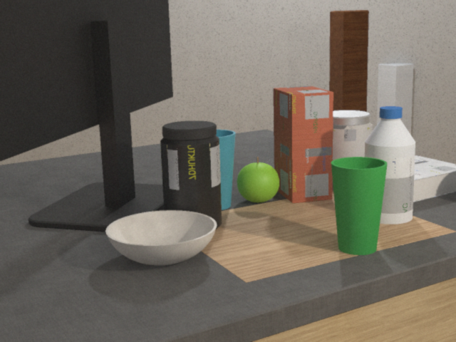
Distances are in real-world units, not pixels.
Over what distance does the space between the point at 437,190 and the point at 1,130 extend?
2.129 ft

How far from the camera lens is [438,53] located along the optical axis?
11.151 feet

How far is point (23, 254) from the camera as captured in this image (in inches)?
32.47

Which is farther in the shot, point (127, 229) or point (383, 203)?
point (383, 203)

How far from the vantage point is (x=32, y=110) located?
791 mm

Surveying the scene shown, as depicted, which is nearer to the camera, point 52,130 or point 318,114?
point 52,130

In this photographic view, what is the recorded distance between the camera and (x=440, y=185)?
102.3cm

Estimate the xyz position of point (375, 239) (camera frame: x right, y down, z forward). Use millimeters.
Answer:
(176, 82, 791)

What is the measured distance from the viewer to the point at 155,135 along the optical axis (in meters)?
3.729

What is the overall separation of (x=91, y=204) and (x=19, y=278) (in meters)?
0.257

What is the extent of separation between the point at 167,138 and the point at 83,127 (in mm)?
137

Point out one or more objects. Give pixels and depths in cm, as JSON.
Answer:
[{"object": "cup", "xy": [358, 202], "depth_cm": 76.8}, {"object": "jar", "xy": [192, 168], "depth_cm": 84.9}]

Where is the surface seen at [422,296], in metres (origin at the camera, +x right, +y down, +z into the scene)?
(0.812, 0.521, 2.747)

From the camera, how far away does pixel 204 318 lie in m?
0.640

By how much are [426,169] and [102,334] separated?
2.063 feet

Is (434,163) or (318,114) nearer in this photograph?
(318,114)

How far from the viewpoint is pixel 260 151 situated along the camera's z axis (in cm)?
138.4

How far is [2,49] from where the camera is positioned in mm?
730
